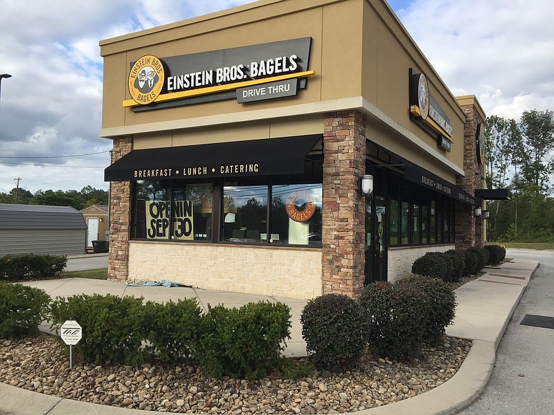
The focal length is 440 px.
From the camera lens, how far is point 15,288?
6.05 meters

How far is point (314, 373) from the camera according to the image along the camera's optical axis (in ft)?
15.7

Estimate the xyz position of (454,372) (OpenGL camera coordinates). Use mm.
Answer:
(2085, -1938, -5152)

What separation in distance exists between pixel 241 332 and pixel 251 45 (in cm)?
739

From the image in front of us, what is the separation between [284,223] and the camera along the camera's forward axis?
9.77 meters

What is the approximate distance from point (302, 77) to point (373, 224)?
4.00 metres

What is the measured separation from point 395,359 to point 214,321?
2.28 meters

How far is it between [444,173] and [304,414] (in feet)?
48.8

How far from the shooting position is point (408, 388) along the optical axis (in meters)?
4.60

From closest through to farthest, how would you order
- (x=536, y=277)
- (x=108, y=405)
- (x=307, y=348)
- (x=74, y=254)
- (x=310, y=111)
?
(x=108, y=405), (x=307, y=348), (x=310, y=111), (x=536, y=277), (x=74, y=254)

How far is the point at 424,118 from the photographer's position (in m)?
12.6

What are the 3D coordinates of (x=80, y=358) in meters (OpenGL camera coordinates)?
(-2.20, -1.70, -4.92)

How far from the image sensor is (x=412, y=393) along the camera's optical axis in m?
4.47

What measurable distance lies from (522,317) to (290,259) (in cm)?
489

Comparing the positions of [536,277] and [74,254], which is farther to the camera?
[74,254]

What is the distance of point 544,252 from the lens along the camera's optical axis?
39.5 metres

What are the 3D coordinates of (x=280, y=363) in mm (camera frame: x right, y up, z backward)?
(41, -1676, -4711)

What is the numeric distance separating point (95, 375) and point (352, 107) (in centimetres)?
638

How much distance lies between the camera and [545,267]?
22.7 m

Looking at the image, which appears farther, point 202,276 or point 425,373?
point 202,276

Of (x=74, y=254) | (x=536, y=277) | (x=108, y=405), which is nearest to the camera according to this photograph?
(x=108, y=405)

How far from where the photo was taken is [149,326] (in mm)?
4754

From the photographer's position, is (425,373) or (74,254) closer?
(425,373)
